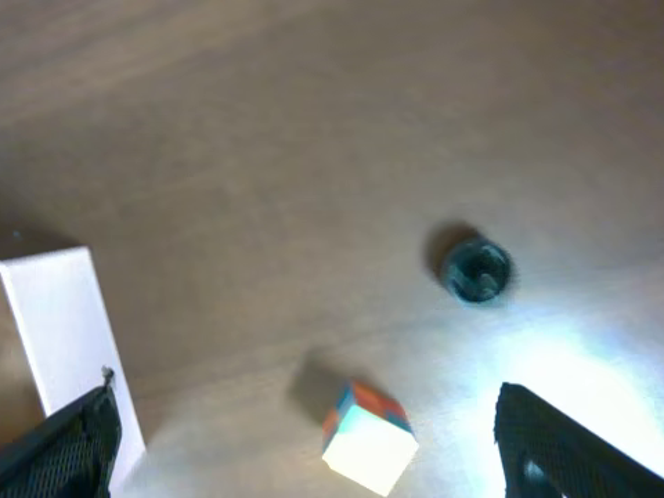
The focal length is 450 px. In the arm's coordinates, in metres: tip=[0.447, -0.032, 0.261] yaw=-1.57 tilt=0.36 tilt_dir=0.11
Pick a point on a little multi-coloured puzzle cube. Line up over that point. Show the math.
Little multi-coloured puzzle cube: at (372, 444)
Where the gripper would land: (311, 265)
Gap right in the image ≈ 0.046 m
Gap up in the image ≈ -0.124 m
Image right, in the arm's axes = (cos(yaw), sin(yaw)) = (cos(-1.57), sin(-1.57)) = (0.001, -1.000)
Image up, in the arm's axes = (-sin(yaw), cos(yaw)) = (1.000, 0.001)
Move = gap right × image right + gap up × image up = 0.046 × (0.001, -1.000) + (-0.124) × (1.000, 0.001) = (-0.124, -0.046) m
Goal = tip + move = (0.447, -0.032) + (-0.124, -0.046) = (0.323, -0.078) m
Length of the move = √((-0.124)² + (-0.046)²) = 0.132 m
Already lined up (within 0.02 m)? 0.132 ≥ 0.02, so no
